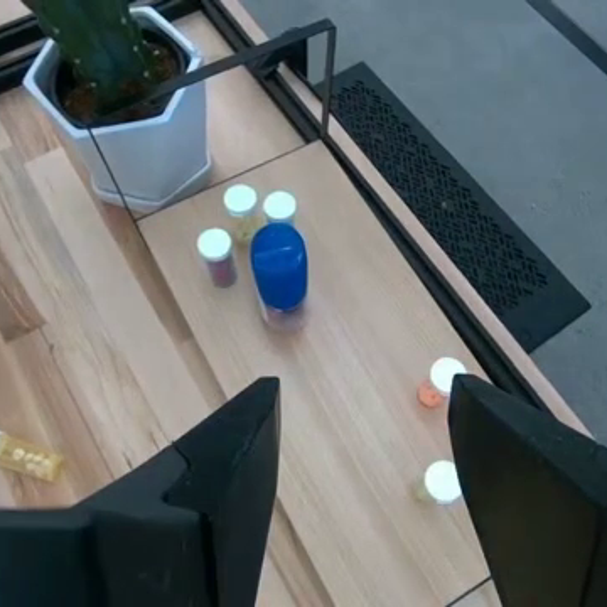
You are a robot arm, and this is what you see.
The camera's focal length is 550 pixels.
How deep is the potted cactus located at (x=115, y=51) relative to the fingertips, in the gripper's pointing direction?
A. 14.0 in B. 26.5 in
A.
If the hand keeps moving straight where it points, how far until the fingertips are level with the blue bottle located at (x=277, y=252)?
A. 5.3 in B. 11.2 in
B.
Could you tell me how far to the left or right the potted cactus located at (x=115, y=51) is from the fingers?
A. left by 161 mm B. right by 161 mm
A.
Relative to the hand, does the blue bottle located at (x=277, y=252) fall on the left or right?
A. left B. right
A.
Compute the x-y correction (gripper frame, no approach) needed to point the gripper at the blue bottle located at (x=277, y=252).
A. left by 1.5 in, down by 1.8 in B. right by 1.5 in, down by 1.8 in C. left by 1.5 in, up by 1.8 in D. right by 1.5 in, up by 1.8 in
A.
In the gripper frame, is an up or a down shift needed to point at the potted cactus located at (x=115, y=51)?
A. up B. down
A.
